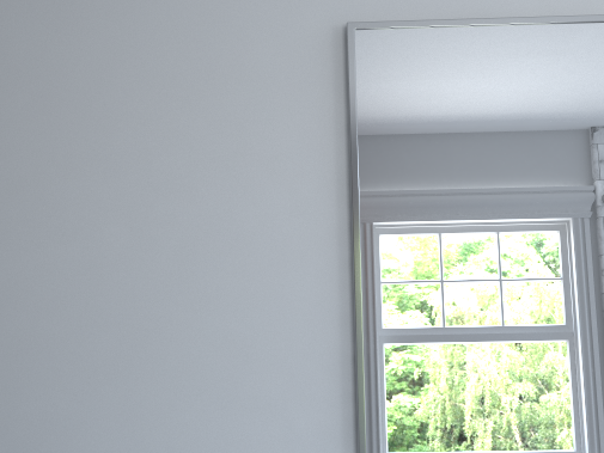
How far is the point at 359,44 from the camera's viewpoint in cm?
230

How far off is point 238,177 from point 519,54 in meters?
0.66

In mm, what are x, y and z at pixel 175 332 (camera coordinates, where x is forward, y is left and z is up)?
(2196, 264, -221)

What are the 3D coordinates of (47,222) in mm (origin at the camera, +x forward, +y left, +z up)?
(2253, 544, 8)

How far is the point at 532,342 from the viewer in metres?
2.15

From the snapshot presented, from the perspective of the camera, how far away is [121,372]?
2180 mm

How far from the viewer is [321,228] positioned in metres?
2.24

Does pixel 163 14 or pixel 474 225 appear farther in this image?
pixel 163 14

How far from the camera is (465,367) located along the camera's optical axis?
7.03ft

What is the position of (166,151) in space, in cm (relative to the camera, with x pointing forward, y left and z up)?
(228, 29, 16)

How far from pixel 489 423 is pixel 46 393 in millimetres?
906

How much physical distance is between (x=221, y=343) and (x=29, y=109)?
2.20 feet

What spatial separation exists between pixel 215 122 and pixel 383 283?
505 mm

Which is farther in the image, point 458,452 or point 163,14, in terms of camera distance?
point 163,14

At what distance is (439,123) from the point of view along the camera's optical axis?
2.25 metres

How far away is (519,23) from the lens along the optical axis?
230cm

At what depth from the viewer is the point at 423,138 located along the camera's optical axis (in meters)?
2.25

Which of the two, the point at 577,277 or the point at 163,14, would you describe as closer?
the point at 577,277

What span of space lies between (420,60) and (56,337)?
97cm

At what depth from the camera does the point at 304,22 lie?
2.34 m

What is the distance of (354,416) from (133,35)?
960mm
